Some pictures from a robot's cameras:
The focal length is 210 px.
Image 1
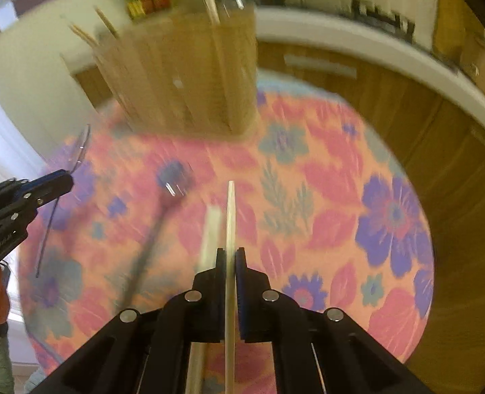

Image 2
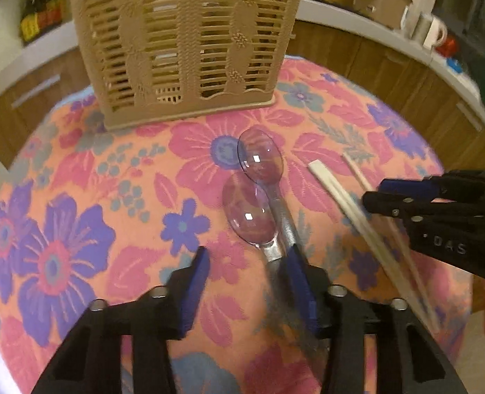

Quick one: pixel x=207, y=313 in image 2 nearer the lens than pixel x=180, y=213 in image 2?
Yes
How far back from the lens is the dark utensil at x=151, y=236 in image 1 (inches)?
7.8 in
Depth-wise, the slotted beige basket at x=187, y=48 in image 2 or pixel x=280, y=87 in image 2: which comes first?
The slotted beige basket at x=187, y=48 in image 2
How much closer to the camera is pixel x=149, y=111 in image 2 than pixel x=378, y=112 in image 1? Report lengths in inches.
7.7 in
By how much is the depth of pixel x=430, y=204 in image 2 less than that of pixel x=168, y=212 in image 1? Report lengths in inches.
4.8 in
